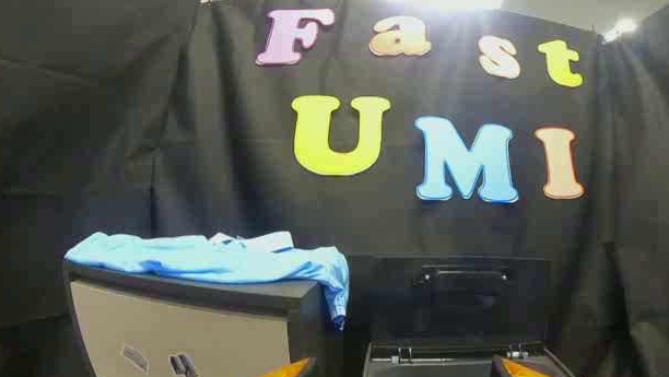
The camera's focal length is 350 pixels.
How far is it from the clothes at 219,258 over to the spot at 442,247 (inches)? ~28.8 in
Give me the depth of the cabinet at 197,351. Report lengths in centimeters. ~35.6 cm
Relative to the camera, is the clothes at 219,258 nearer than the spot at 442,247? Yes
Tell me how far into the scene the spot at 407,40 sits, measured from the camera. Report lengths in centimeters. ~121.4 cm
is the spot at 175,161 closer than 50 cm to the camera No
